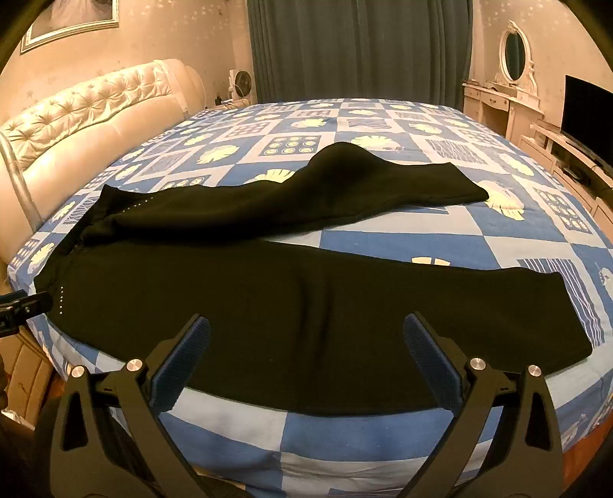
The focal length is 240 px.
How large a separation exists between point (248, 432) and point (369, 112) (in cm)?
110.2

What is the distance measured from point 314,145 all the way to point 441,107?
1212mm

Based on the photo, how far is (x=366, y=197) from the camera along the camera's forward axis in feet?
1.083

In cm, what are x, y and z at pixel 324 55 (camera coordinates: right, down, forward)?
(20.1, -226.2, 210.3)

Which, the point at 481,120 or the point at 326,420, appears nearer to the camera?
the point at 326,420

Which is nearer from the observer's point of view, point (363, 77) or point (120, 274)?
point (120, 274)

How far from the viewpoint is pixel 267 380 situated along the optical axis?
160 mm

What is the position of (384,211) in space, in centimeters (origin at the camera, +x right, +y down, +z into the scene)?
(10.6, -5.0, 31.5)

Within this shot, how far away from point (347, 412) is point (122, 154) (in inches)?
55.24

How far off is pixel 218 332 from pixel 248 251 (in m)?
0.106

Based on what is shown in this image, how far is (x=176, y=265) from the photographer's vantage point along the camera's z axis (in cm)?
26.4

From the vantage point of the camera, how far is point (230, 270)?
0.253m

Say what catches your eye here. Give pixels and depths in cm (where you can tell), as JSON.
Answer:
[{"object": "padded cream headboard", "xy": [96, 115]}, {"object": "dark screen", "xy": [586, 111]}, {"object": "bed", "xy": [383, 238], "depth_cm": 27.5}, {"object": "oval mirror", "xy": [515, 50]}]

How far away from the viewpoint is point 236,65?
7.554ft

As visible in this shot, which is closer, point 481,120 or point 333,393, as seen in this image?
point 333,393

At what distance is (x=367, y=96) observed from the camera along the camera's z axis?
236.8cm

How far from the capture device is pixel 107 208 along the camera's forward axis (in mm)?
397

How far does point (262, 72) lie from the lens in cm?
232.2
